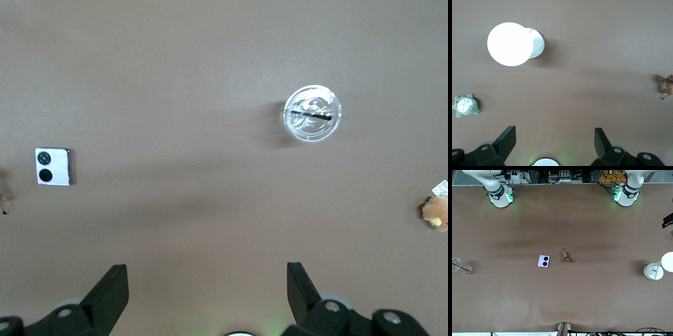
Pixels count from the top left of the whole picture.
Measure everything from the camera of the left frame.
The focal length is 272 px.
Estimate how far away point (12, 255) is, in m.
0.678
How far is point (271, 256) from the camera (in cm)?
65.9
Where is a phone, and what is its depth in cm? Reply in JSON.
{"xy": [54, 166], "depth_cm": 61.7}
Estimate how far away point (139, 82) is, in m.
0.594
